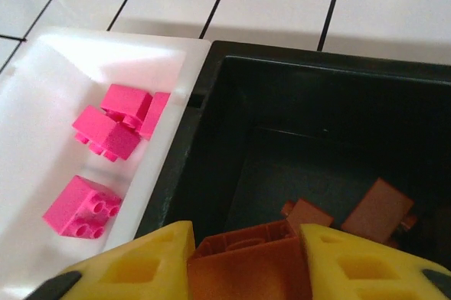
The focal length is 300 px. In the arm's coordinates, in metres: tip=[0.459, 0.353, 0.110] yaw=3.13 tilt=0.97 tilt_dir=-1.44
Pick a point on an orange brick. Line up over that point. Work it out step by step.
Orange brick: pixel (250, 275)
Where the gripper would land: (248, 240)
Gap right in the picture ≈ 0.002 m
Gap up in the picture ≈ -0.010 m
Picture right, in the arm's axes = (cos(yaw), sin(yaw)) = (cos(3.13), sin(3.13)) = (-1.000, 0.012)
Picture up, in the arm's axes = (-sin(yaw), cos(yaw)) = (-0.012, -1.000)
Move = gap right · picture right + gap up · picture up = 0.002 · (-1.000, 0.012) + (-0.010) · (-0.012, -1.000) = (-0.002, 0.010) m
Target = tip + move = (0.459, 0.353) + (-0.002, 0.010) = (0.457, 0.363) m
Length of the move = √((-0.002)² + 0.010²) = 0.010 m
Lined up before moving (within 0.02 m)? 0.010 < 0.02, so yes
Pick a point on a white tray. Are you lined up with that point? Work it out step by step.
White tray: pixel (43, 87)
Where the gripper would land: (248, 240)
Gap right in the picture ≈ -0.133 m
Gap up in the picture ≈ 0.099 m
Picture right, in the arm's axes = (cos(yaw), sin(yaw)) = (cos(3.13), sin(3.13)) = (-1.000, 0.012)
Picture up, in the arm's axes = (-sin(yaw), cos(yaw)) = (-0.012, -1.000)
Move = gap right · picture right + gap up · picture up = -0.133 · (-1.000, 0.012) + 0.099 · (-0.012, -1.000) = (0.132, -0.101) m
Target = tip + move = (0.459, 0.353) + (0.132, -0.101) = (0.591, 0.252) m
Length of the move = √(0.132² + (-0.101)²) = 0.166 m
Lined up (within 0.02 m)? 0.166 ≥ 0.02, so no
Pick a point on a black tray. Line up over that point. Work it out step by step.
Black tray: pixel (334, 95)
Where the gripper would land: (248, 240)
Gap right in the picture ≈ 0.037 m
Gap up in the picture ≈ 0.067 m
Picture right, in the arm's axes = (cos(yaw), sin(yaw)) = (cos(3.13), sin(3.13)) = (-1.000, 0.012)
Picture up, in the arm's axes = (-sin(yaw), cos(yaw)) = (-0.012, -1.000)
Move = gap right · picture right + gap up · picture up = 0.037 · (-1.000, 0.012) + 0.067 · (-0.012, -1.000) = (-0.038, -0.067) m
Target = tip + move = (0.459, 0.353) + (-0.038, -0.067) = (0.421, 0.286) m
Length of the move = √((-0.038)² + (-0.067)²) = 0.077 m
Lined up before moving (within 0.02 m)? 0.077 ≥ 0.02, so no
